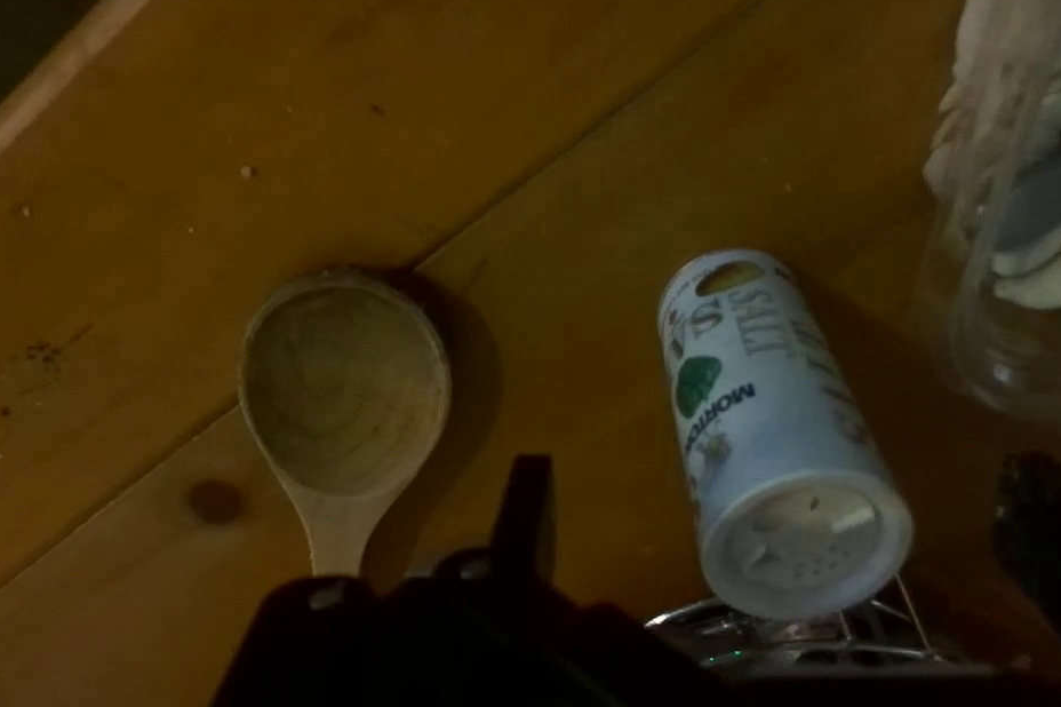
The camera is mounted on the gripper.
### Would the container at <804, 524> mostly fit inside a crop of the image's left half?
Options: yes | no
no

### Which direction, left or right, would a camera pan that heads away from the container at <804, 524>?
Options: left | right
left

